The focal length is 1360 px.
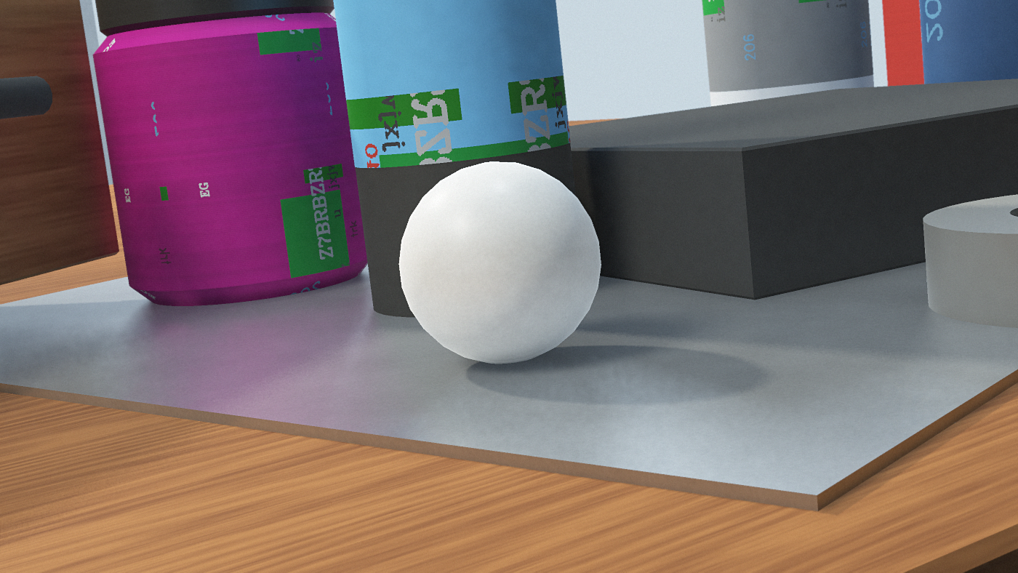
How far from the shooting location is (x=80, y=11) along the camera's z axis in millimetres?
446

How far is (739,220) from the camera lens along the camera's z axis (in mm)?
329

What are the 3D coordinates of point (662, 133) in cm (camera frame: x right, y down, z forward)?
(4.7, -4.7, 41.4)

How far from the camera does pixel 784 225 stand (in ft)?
1.089

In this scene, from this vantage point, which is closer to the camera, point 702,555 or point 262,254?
point 702,555

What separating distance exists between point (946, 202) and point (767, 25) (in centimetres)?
26.6

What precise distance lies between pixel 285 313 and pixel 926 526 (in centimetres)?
24.4

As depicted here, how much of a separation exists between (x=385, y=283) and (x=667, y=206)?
7.8cm

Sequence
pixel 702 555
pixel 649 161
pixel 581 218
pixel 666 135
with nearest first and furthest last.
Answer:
pixel 702 555 < pixel 581 218 < pixel 649 161 < pixel 666 135

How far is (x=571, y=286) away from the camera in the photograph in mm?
275

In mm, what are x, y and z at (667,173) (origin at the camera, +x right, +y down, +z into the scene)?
(41, -29, 353)

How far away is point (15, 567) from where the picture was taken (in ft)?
0.660

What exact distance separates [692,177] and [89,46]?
5.423 meters

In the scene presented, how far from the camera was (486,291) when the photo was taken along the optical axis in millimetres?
269

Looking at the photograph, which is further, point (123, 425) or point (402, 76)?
point (402, 76)

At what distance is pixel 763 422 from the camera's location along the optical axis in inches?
8.85

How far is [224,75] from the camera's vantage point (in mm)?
404
